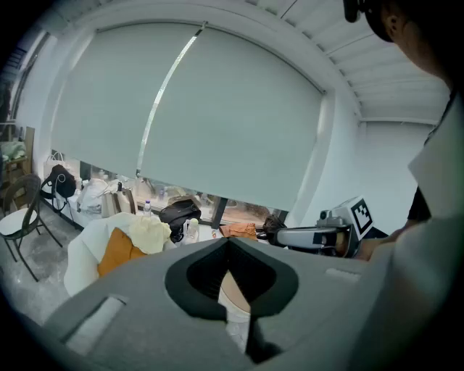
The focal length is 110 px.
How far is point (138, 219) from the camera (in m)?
0.63
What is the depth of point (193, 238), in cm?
90.0
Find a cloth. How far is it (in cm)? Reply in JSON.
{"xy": [239, 230], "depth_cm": 109.4}
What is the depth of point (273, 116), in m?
0.98
